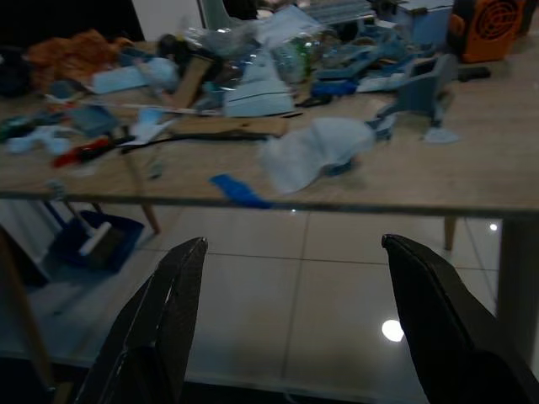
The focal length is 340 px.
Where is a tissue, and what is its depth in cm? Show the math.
Pixel: (317, 148)
Opposite edges: (267, 174), (362, 121)
Size in pixels = √((362 - 267)² + (174 - 121)²) = 109 px
Actual size ≈ 9.9 cm
Distance = focal length · actual size / size in pixels = 340 · 9.9 / 109 = 30.9 cm
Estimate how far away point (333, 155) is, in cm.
30.1
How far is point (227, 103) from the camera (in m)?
0.420
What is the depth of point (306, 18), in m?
0.525
